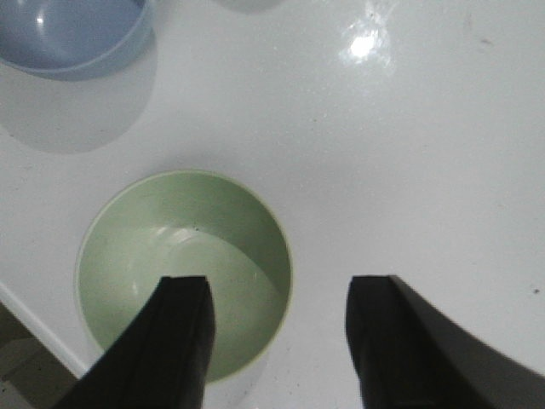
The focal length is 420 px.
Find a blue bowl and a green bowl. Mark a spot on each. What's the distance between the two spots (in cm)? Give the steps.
Blue bowl: at (52, 38), depth ≈ 33.3 cm
Green bowl: at (179, 223), depth ≈ 30.6 cm
Difference in the image plane ≈ 17.8 cm
Depth difference = 33.3 − 30.6 = 2.7 cm
Straight-line distance = √(difference in the image plane² + depth difference²) = √(17.8² + 2.7²) = 18.0 cm
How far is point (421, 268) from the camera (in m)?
0.307
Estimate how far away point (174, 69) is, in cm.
33.2
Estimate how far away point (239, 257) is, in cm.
30.2
